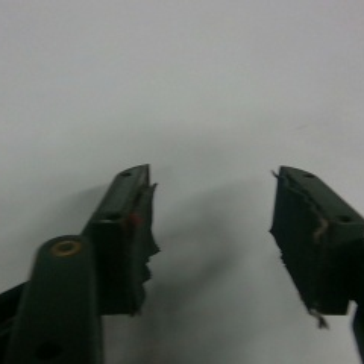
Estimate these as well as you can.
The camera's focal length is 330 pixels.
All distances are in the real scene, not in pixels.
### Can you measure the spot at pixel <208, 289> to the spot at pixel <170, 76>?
Looks like 10.0 cm.

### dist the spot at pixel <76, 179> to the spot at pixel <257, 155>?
It comes to 7.9 cm.

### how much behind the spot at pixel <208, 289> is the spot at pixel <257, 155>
It's 2.7 cm deeper.

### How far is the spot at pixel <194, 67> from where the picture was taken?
Maybe 16.5 cm.

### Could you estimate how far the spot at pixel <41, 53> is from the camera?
I'd say 15.7 cm.

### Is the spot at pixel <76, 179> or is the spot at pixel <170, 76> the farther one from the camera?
The spot at pixel <170, 76> is farther.

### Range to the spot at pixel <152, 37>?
16.9 cm or so.

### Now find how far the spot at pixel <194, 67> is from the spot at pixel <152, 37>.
roughly 2.8 cm

